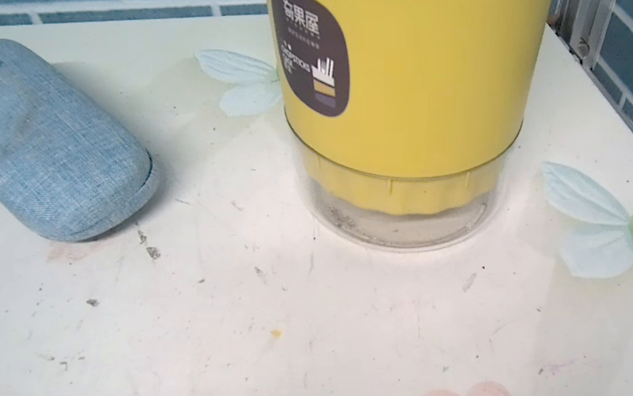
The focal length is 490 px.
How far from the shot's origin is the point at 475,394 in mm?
178

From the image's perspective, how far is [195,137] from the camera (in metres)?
0.31

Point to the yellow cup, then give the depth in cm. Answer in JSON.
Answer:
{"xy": [411, 30], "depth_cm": 15.8}

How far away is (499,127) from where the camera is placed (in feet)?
0.62

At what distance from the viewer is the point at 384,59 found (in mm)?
167

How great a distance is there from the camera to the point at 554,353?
18.7 centimetres

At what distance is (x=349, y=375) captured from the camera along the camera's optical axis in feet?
0.62

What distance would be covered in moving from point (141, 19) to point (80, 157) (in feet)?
0.67

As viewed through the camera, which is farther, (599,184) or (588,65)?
(588,65)

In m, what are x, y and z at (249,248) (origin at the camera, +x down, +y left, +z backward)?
(0.024, 0.029, -0.244)

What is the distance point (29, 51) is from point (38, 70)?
0.073 feet

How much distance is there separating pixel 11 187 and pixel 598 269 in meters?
0.27

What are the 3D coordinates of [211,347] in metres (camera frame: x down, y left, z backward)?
(0.059, 0.041, -0.207)

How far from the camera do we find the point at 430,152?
18.4 cm

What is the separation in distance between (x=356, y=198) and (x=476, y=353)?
0.263 feet

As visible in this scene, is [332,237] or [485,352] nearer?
[485,352]

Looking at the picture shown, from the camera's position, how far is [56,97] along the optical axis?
0.28 meters

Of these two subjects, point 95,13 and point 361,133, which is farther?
point 95,13
